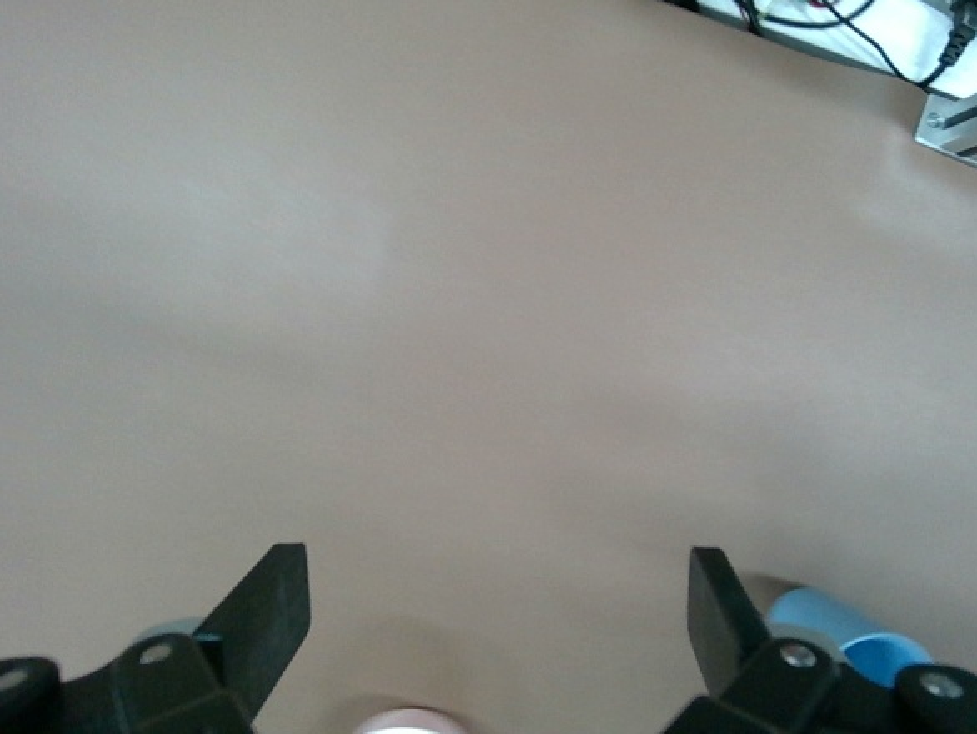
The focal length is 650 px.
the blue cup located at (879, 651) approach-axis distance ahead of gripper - 26 cm.
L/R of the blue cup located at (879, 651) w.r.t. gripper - Right.
